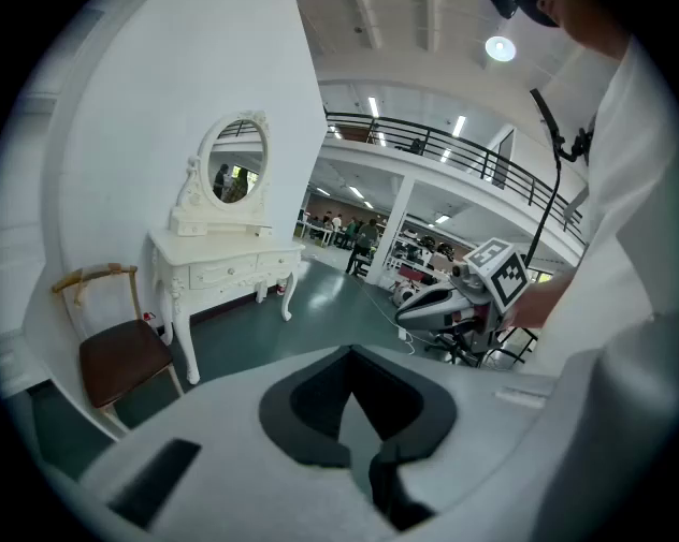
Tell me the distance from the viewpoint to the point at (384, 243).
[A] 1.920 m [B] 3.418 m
[B] 3.418 m
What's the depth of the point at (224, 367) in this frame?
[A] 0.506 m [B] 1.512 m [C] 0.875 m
[C] 0.875 m
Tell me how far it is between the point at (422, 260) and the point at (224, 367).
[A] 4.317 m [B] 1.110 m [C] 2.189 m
[A] 4.317 m
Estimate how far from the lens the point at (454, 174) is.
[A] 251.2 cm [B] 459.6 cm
[A] 251.2 cm
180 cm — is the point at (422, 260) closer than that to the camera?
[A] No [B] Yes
[A] No
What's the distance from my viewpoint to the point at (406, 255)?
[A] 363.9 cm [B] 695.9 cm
[A] 363.9 cm
